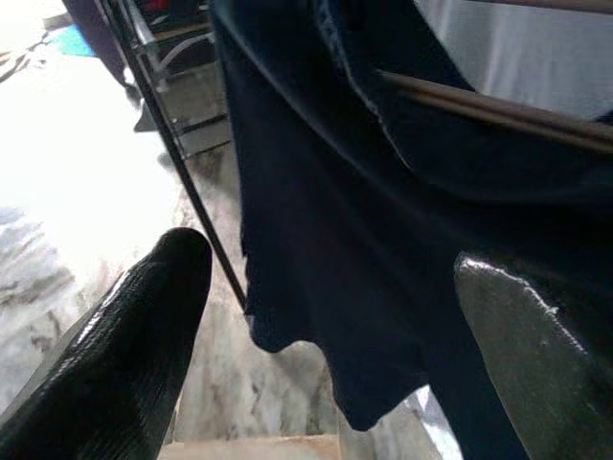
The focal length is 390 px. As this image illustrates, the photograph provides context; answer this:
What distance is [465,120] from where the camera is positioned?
0.123 meters

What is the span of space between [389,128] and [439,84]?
21 millimetres

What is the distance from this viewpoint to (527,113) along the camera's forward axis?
0.354 feet

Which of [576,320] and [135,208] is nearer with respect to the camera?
[576,320]

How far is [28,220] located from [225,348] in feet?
2.390

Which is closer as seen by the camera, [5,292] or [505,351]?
[505,351]

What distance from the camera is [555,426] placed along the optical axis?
0.214ft

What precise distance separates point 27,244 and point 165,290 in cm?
120.3

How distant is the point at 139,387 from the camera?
0.063 m

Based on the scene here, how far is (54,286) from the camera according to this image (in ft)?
3.077

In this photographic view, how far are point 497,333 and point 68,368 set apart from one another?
7.9 cm

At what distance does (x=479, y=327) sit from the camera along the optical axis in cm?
8.9

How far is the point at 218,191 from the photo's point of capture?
3.496ft

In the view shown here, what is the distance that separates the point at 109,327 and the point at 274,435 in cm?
74.0

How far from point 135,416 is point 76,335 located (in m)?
0.016

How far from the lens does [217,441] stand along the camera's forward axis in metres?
0.705

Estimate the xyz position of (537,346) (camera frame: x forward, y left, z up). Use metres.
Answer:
(0.069, -0.040, -0.021)

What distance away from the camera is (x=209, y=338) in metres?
0.822

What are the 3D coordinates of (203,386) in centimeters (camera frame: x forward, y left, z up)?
(76.6, 21.4, -31.4)

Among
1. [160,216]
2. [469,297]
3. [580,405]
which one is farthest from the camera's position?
[160,216]

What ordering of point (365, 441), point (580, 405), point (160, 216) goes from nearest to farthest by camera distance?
1. point (580, 405)
2. point (365, 441)
3. point (160, 216)

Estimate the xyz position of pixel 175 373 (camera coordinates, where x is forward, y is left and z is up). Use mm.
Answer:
(76, 27, -29)

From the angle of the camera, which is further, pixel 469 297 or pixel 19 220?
pixel 19 220
